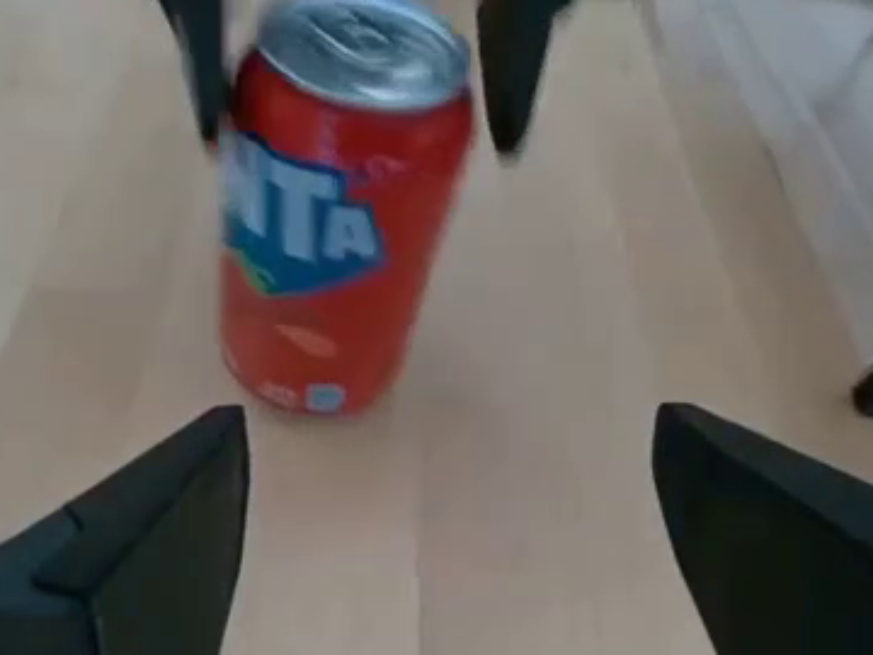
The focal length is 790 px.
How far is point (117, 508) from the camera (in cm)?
7.5
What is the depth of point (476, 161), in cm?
36.7
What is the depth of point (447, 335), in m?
0.296
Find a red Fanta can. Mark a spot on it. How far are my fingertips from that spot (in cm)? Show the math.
Where the fingertips would meet: at (450, 448), depth ~ 10.9 cm
Red Fanta can: at (350, 141), depth ~ 17.9 cm
Ahead = object depth - fingertip depth = 17.9 - 10.9 = 7.0 cm
Right of the fingertips ~ -1.6 cm
Down from the fingertips ~ -5.7 cm
Total distance = sqrt(ahead**2 + right**2 + down**2) = sqrt(7.0**2 + (-1.6)**2 + (-5.7)**2) = 9.2 cm
